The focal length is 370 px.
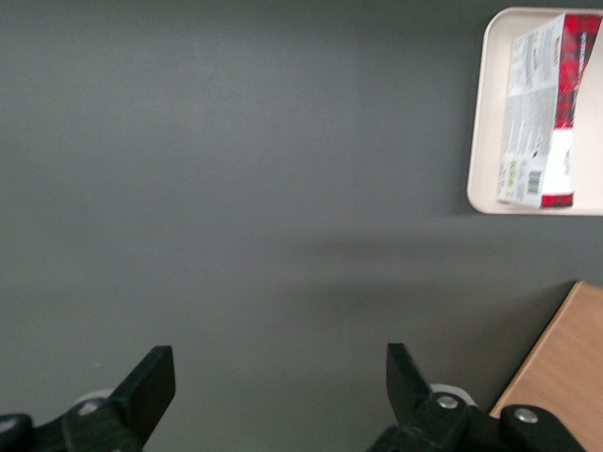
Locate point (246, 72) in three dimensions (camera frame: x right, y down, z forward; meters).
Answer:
(-0.076, -0.208, 0.477)

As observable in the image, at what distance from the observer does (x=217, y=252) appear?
52.5 cm

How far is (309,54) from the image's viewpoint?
0.475 meters

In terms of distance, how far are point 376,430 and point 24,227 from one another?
2.014ft

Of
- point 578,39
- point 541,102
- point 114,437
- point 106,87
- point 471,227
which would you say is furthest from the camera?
point 471,227

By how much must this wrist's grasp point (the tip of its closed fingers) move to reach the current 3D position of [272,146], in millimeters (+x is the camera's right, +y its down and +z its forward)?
(-31, -167, 334)

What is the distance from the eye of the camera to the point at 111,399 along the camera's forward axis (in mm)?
112

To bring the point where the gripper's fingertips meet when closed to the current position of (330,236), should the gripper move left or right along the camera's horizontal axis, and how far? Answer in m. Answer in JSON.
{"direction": "right", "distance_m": 0.050}

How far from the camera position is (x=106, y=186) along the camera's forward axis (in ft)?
1.646

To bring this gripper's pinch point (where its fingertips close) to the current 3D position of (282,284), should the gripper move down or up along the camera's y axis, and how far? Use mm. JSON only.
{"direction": "down", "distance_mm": 27}

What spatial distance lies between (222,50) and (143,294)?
35.8 cm

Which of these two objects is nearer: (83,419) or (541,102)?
(83,419)

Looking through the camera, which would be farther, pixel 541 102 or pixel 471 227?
pixel 471 227

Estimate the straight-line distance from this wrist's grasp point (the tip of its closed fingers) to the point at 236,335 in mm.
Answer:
412

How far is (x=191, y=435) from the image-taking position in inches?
22.97

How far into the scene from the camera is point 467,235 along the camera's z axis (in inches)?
20.90

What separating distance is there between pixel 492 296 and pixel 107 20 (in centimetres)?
65.3

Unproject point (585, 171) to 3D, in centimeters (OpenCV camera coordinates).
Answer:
(40.0, -8.4, 51.6)

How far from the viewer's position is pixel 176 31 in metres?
0.465

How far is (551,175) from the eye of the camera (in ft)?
1.392

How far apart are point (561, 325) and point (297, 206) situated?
427 millimetres

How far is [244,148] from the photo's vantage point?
49.7cm

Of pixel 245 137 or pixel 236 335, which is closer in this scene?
pixel 245 137

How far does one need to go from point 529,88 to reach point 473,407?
474 millimetres

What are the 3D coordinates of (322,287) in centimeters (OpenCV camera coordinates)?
(2.7, 8.4, 54.0)

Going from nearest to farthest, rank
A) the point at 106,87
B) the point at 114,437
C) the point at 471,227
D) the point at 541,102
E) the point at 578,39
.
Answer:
the point at 114,437
the point at 578,39
the point at 541,102
the point at 106,87
the point at 471,227

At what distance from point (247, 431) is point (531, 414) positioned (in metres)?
0.583
